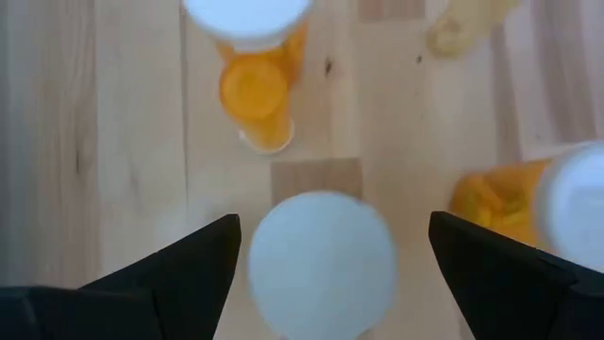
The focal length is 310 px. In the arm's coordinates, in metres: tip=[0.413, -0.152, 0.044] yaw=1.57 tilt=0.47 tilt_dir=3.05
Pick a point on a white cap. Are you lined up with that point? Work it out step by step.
White cap: at (321, 263)
Spot straight below the gripper: (333, 226)
Gap right in the image ≈ -0.007 m
Gap up in the image ≈ -0.009 m
Image right, in the arm's axes = (cos(yaw), sin(yaw)) = (cos(1.57), sin(1.57)) = (0.001, 1.000)
Image up, in the arm's axes = (-sin(yaw), cos(yaw)) = (-1.000, 0.001)
Move = gap right · image right + gap up · image up = -0.007 · (0.001, 1.000) + (-0.009) · (-1.000, 0.001) = (0.009, -0.007) m
New position = tip + move = (0.413, -0.152) + (0.009, -0.007) = (0.422, -0.159) m
Length of the move = √(0.009² + (-0.007)²) = 0.011 m
Lined up (within 0.02 m)? 0.011 < 0.02, so yes
